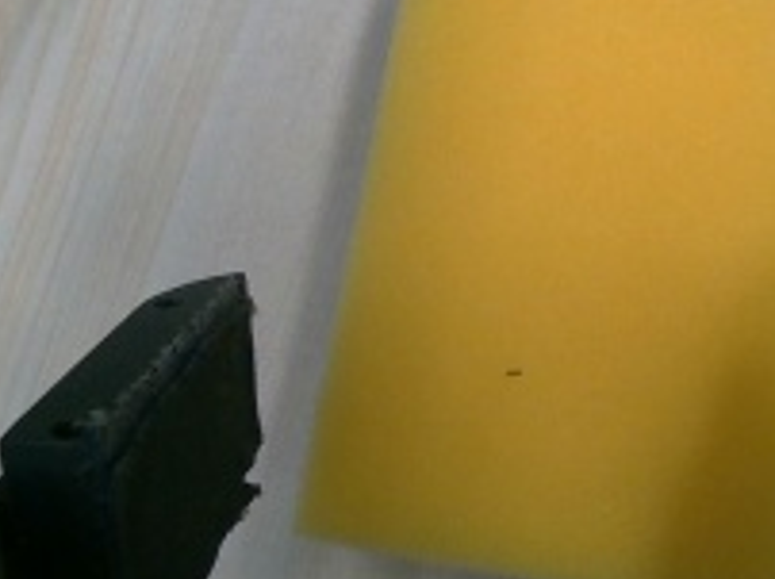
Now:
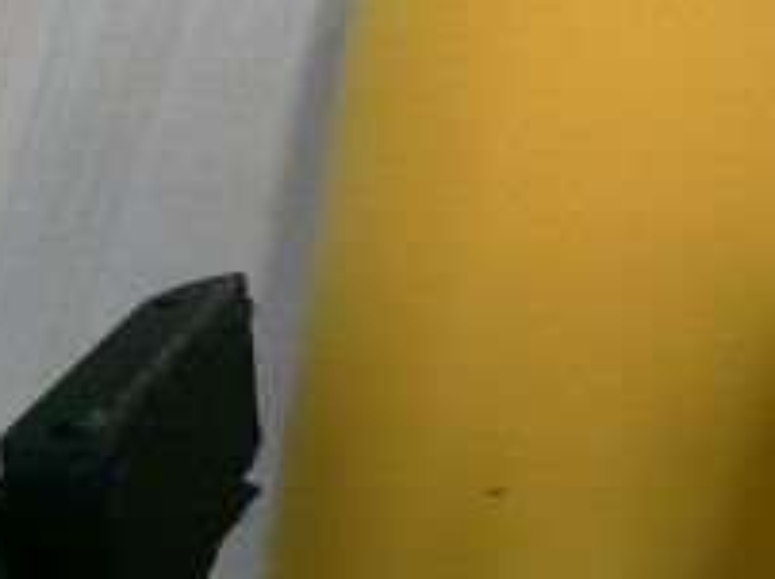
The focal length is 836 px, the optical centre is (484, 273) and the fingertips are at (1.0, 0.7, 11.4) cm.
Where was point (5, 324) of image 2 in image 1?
[87, 249]
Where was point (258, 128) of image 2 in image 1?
[314, 85]
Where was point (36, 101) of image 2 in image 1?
[123, 59]
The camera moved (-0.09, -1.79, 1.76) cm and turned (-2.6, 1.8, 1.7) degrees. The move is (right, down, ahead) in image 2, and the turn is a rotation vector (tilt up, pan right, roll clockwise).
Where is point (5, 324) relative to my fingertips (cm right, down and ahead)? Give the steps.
Same point in image 1: (87, 249)
Lens distortion: small
Without the rotation = (87, 249) rotated by (2.6, -1.8, -1.7) degrees = (52, 223)
Parallax in y = 223 - 324 = -101 px
Pixels from centre = 223 - 273 = -50 px
Depth = (focal length · move down - pixels from centre · move ahead) / parallax = (836 · (-1.79) - (-50) · 1.76) / (-101) = (-1496.44 - (-88)) / (-101) = -1408.44 / (-101) = 13.9 cm
Right of the camera = (x - centre x) · depth / focal length = (5 - 484) · 13.9 / 836 = -8.0 cm
Down from the camera = (y - centre y) · depth / focal length = (324 - 273) · 13.9 / 836 = 0.8 cm
From the fingertips = (right, down, depth) - fingertips = (-8.0, 0.8, 13.9) - (1.0, 0.7, 11.4) = (-9.0, 0.1, 2.5) cm
Between the fingers? no
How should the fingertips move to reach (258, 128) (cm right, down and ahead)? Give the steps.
Same point in image 1: (314, 85)
Lens distortion: small
Without the rotation = (314, 85) rotated by (2.6, -1.8, -1.7) degrees = (278, 49)
Parallax in y = 49 - 128 = -79 px
Pixels from centre = 49 - 273 = -224 px
Depth = (focal length · move down - pixels from centre · move ahead) / parallax = (836 · (-1.79) - (-224) · 1.76) / (-79) = (-1496.44 - (-394.24)) / (-79) = -1102.2 / (-79) = 14.0 cm
Right of the camera = (x - centre x) · depth / focal length = (258 - 484) · 14.0 / 836 = -3.8 cm
Down from the camera = (y - centre y) · depth / focal length = (128 - 273) · 14.0 / 836 = -2.4 cm
From the fingertips = (right, down, depth) - fingertips = (-3.8, -2.4, 14.0) - (1.0, 0.7, 11.4) = (-4.8, -3.1, 2.6) cm
Between the fingers? no
